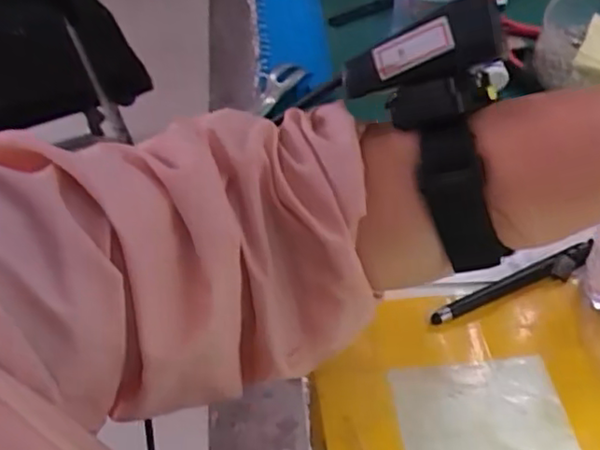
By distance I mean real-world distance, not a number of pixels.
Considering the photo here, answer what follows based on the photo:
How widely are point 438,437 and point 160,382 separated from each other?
148 millimetres

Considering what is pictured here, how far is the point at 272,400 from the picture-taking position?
121.8 centimetres

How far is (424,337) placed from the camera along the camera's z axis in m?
0.38

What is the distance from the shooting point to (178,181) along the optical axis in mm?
284

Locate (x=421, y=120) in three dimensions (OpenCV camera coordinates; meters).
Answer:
(0.053, -0.045, 0.278)

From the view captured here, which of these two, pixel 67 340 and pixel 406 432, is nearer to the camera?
pixel 67 340

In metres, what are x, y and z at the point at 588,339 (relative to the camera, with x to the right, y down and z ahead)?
(0.172, 0.068, 0.374)

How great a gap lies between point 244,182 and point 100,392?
111mm

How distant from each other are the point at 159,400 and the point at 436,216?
0.15 m

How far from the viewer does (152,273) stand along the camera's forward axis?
260 mm

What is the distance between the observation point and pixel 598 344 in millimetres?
368

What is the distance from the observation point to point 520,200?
0.866 feet

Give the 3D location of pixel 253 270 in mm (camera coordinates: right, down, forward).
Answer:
(-20, 20, 286)

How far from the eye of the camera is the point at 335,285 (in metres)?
0.28

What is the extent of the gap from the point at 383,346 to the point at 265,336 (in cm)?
9.8

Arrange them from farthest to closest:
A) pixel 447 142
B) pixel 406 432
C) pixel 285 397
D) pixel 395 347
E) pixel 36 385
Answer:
pixel 285 397 → pixel 395 347 → pixel 406 432 → pixel 447 142 → pixel 36 385

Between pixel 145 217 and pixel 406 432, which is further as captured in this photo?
pixel 406 432

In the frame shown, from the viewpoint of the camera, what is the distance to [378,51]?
28.0cm

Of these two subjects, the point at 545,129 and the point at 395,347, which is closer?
the point at 545,129

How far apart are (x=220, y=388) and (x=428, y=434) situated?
112mm

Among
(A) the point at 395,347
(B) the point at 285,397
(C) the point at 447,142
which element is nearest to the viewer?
(C) the point at 447,142

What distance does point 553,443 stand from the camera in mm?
327

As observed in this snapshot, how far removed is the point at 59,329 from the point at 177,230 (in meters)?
0.06
